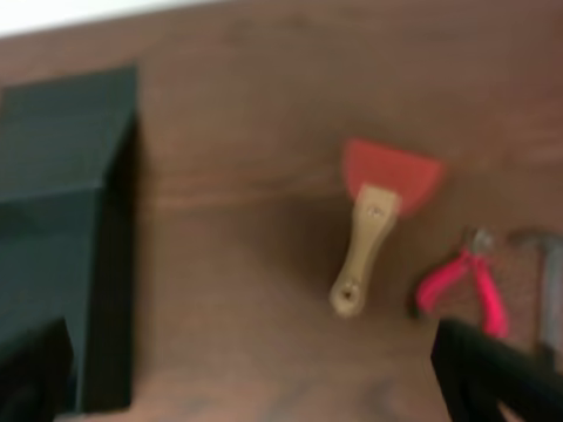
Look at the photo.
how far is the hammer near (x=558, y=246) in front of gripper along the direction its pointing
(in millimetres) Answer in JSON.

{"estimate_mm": 228}

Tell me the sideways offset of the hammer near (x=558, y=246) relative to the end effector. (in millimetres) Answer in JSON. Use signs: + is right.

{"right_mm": 281}

